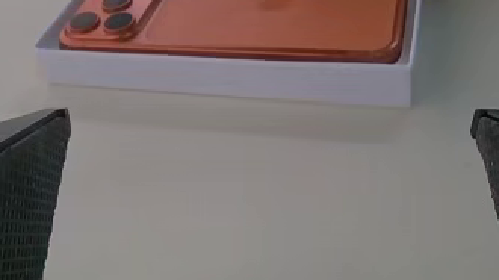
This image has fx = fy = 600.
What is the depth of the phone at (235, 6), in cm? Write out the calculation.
Real span ~ 15.8 cm
Opposite edges: (81, 1), (405, 12)
Span in pixels = sqrt((405 - 81)**2 + (12 - 1)**2) = 324 px
Depth = focal length * real span / span in pixels = 600 * 15.8 / 324 = 29.3 cm
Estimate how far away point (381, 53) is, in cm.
23.5
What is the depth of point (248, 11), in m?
0.273
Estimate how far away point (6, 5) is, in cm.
37.2
